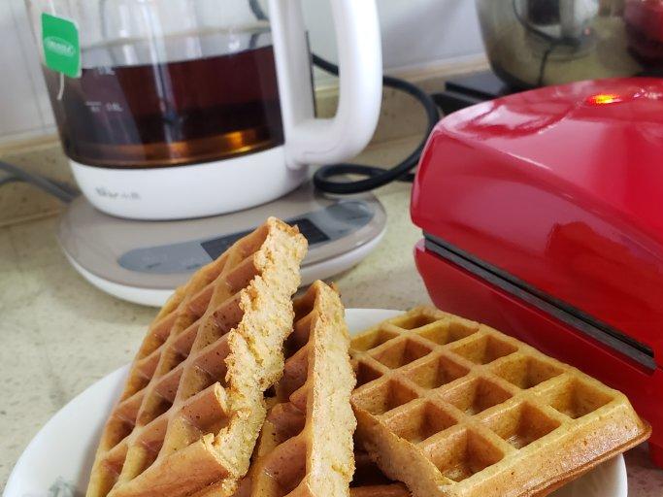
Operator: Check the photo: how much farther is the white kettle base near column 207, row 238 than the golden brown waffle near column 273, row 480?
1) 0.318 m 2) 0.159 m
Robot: 2
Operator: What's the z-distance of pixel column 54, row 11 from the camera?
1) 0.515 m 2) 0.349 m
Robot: 1
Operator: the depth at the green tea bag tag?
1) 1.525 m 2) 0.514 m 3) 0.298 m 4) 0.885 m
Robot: 2
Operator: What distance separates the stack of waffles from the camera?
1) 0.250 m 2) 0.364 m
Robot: 2
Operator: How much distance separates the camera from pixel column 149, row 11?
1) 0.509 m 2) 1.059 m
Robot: 1
